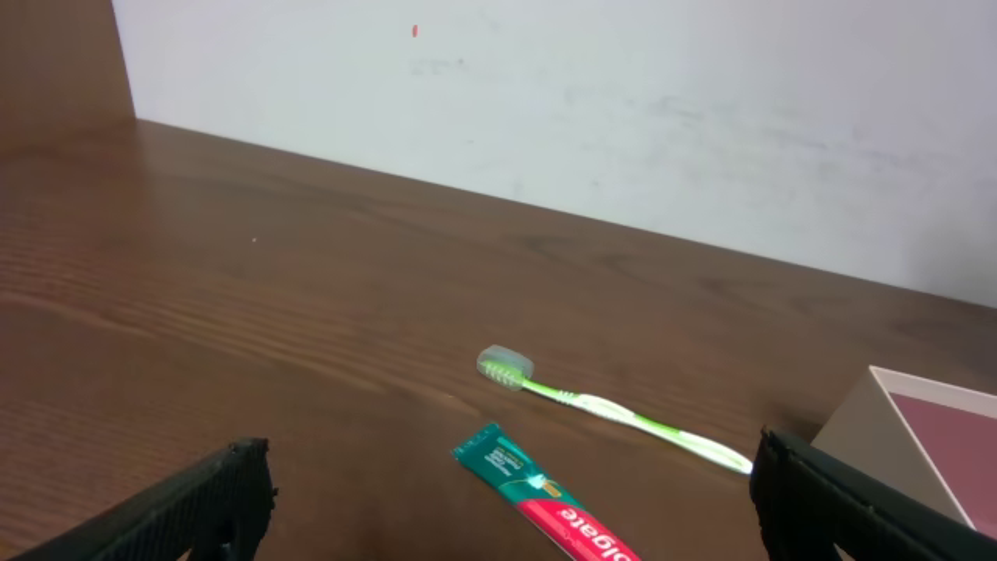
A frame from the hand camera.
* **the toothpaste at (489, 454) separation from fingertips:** 206 mm
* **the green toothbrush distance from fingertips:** 261 mm
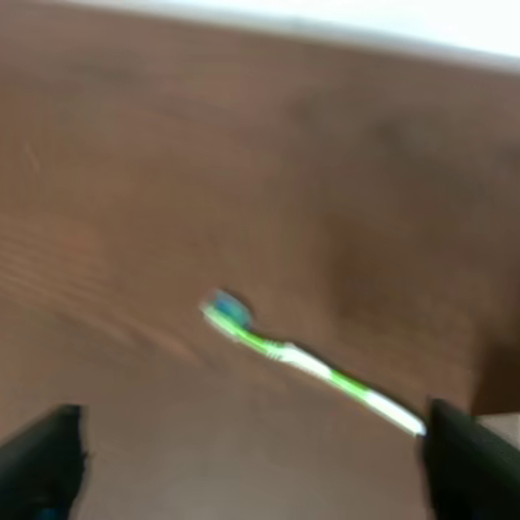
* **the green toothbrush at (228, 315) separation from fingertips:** 290 mm
